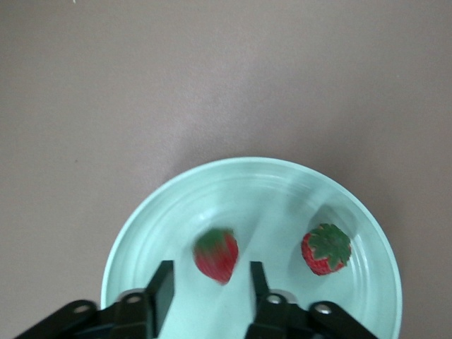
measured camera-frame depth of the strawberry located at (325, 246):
17.8cm
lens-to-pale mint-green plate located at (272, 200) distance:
19.4cm
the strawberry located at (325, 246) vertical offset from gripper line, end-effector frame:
up 1.2cm
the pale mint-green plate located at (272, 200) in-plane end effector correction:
right 4.1cm; up 3.9cm
